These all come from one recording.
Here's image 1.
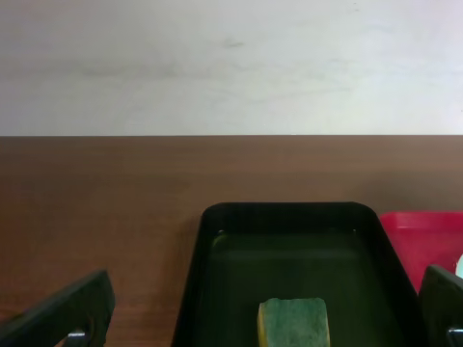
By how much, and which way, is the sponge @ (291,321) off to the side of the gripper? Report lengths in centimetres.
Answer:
1.8 centimetres to the right
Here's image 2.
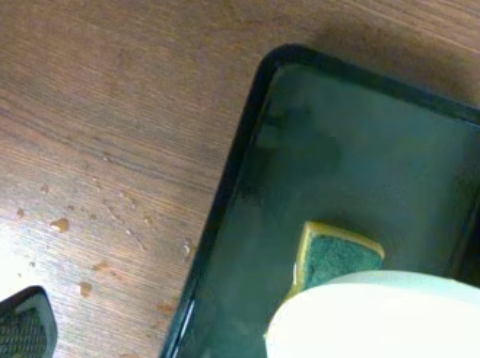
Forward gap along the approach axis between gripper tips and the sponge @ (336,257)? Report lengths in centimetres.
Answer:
18.3 centimetres
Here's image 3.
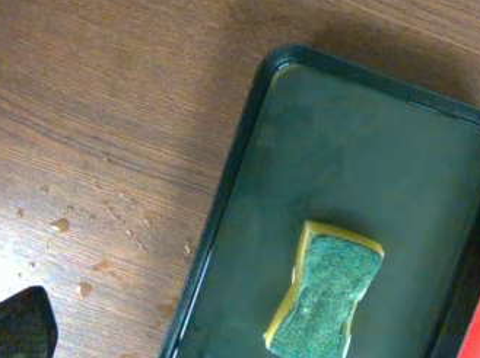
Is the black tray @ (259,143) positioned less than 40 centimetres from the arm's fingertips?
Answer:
Yes
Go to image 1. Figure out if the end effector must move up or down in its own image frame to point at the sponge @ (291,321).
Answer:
Down
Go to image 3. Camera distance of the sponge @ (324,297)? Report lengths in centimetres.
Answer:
32.4 centimetres
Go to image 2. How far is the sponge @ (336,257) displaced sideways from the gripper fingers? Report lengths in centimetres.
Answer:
3.0 centimetres to the right
